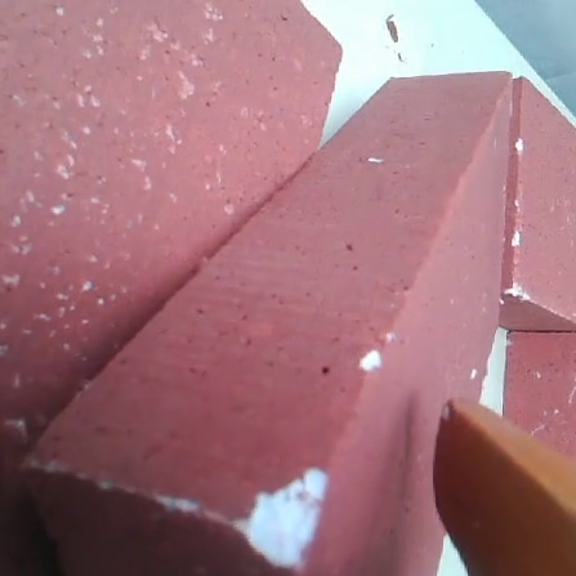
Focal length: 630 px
Give the straight-line distance between the flecked brick near (70,151) and the tool tip.
~3.0 inches
